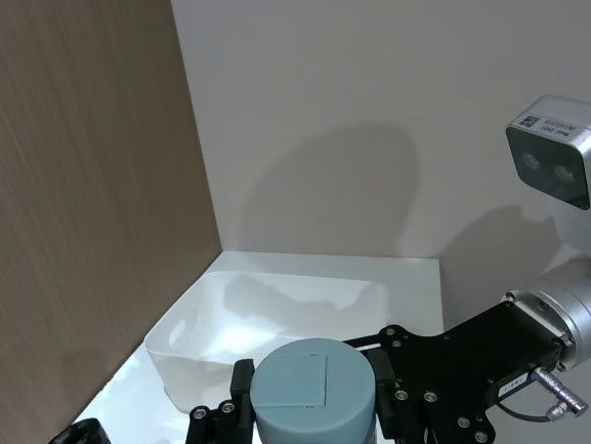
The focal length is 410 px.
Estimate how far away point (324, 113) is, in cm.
76.2
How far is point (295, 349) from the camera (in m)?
0.18
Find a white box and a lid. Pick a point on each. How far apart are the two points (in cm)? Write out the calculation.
White box: at (273, 328), depth ≈ 67.6 cm
Lid: at (313, 390), depth ≈ 16.9 cm
Offset in the image plane ≈ 9.5 cm
Depth offset = 67.6 − 16.9 = 50.7 cm
Distance = √(offset in the image plane² + depth offset²) = √(9.5² + 50.7²) = 51.6 cm
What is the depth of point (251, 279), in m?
0.64
